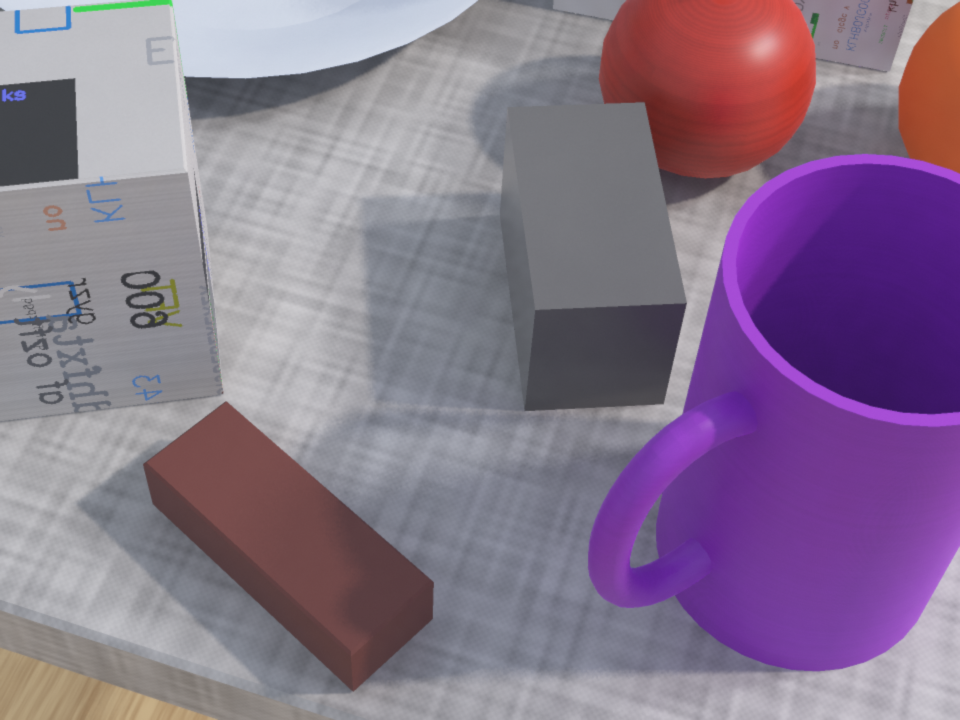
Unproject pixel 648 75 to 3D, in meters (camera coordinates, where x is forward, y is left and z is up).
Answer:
(0.473, -0.051, 0.086)

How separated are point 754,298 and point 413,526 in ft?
0.373

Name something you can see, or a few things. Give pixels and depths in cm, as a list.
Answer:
- block [290, 544]: 40.1 cm

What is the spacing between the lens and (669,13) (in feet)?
1.549

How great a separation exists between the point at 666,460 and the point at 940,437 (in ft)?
0.186

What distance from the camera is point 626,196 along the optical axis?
0.443 meters

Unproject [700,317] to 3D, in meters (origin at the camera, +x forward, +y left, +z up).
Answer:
(0.479, -0.068, 0.013)

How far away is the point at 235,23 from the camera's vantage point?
0.544m

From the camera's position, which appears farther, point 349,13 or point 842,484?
point 349,13

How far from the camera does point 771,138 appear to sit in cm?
48.1

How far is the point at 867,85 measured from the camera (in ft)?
1.783

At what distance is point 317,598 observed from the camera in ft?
1.285

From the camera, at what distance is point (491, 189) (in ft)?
1.664

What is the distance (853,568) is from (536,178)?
14.7 centimetres

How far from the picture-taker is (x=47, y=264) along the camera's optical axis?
397 mm

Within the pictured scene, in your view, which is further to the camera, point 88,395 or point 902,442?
point 88,395

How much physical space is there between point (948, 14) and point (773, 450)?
8.04 inches

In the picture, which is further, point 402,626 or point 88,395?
point 88,395
